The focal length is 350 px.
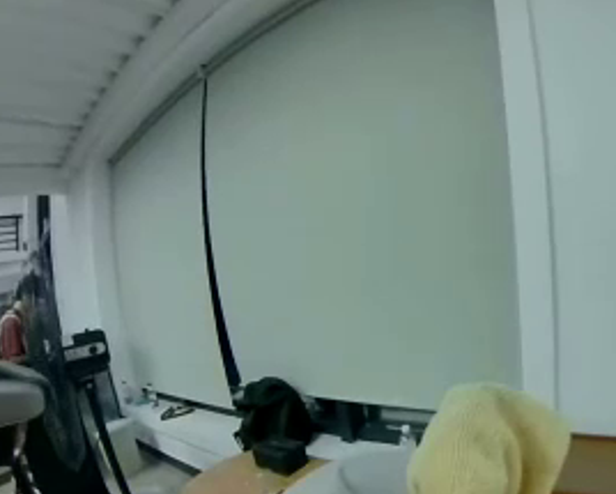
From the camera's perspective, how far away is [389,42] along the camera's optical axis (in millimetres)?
1402

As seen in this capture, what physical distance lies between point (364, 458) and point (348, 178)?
1146 mm

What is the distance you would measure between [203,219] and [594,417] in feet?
7.355

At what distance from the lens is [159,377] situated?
112.55 inches

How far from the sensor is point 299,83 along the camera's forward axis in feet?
5.740

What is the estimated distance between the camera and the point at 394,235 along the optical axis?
1.325m

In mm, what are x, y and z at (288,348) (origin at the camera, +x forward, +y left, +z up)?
(1758, 114, -490)

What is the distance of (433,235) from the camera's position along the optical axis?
1205 millimetres

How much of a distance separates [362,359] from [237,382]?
3.316ft

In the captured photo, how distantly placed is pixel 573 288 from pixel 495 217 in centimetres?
39.7

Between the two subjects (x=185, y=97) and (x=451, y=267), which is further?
(x=185, y=97)

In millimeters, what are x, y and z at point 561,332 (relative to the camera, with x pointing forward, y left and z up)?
(714, -647, -200)

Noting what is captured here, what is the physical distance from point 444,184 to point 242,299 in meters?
1.279

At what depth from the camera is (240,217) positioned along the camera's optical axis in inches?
79.73

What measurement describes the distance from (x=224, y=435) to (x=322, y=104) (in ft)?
6.131

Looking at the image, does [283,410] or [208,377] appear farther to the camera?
[208,377]

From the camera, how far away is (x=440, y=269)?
1.178 m

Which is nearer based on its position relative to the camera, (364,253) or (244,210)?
(364,253)

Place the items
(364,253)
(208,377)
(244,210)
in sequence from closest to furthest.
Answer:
(364,253) < (244,210) < (208,377)

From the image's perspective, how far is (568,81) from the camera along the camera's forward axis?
75.1 centimetres

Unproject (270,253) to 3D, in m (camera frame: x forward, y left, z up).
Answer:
(1.842, 0.186, -0.033)

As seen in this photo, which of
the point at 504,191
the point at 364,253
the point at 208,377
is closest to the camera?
the point at 504,191

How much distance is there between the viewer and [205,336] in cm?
230.6
